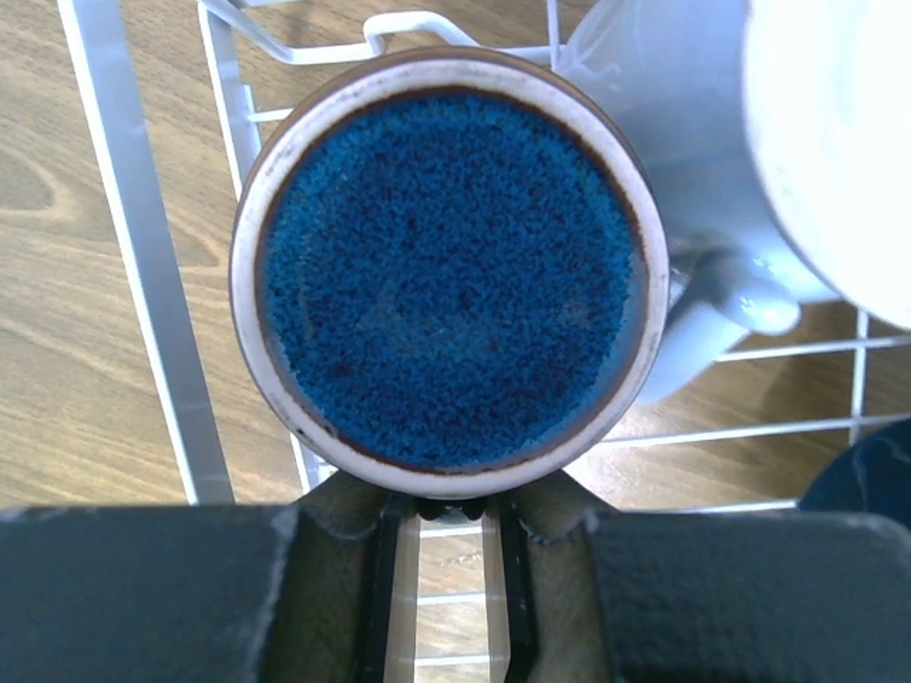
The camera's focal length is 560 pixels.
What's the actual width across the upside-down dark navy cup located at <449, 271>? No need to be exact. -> about 6 cm
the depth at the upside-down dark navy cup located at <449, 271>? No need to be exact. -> about 8 cm
